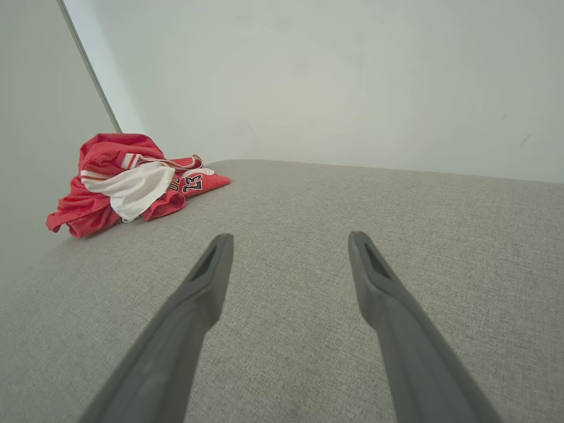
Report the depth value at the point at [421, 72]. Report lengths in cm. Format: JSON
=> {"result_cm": 47.6}
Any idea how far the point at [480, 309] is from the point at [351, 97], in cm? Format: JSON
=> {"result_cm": 49.4}
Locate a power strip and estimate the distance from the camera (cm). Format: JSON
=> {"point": null, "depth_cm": null}
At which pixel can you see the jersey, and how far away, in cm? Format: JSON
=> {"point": [124, 182], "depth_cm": 40.6}
